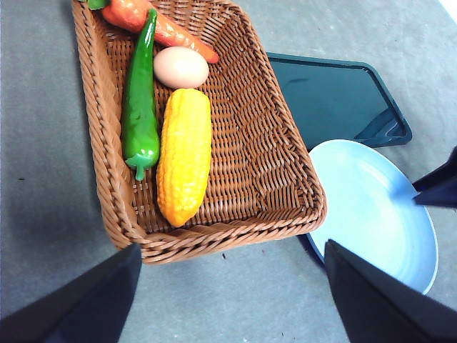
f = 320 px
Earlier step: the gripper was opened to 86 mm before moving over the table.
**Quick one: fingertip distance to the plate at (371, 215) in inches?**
~13 in.

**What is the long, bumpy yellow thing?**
An ear of corn

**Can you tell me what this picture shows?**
A wicker basket holding toy-like food items sits on a grey surface, with a pale blue round plate and a dark rectangular tray beside it.

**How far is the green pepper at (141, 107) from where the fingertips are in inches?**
~9 in.

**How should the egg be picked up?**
Grip it gently around its sides, since its smooth rounded shape could slip or crack if squeezed hard.

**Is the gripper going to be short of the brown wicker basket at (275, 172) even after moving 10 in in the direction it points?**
No.

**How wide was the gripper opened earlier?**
It was opened to 86 mm.

